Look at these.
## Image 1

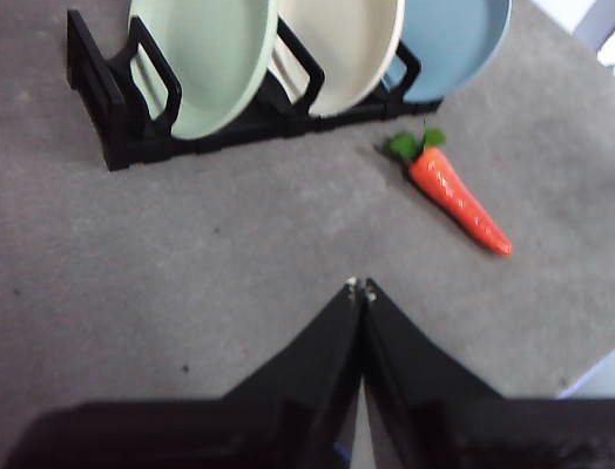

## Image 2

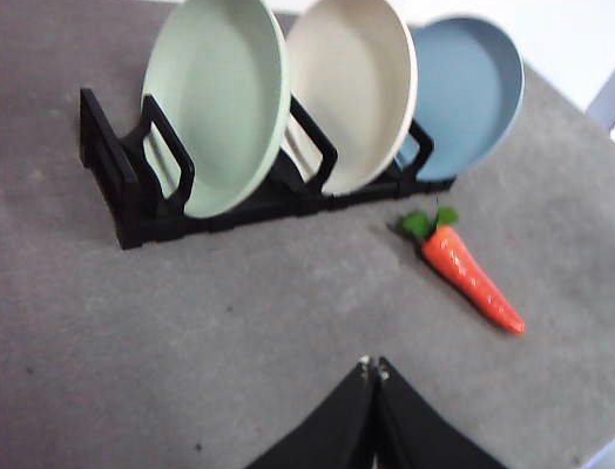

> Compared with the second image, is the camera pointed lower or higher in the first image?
lower
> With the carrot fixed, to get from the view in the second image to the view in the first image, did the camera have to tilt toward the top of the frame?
no
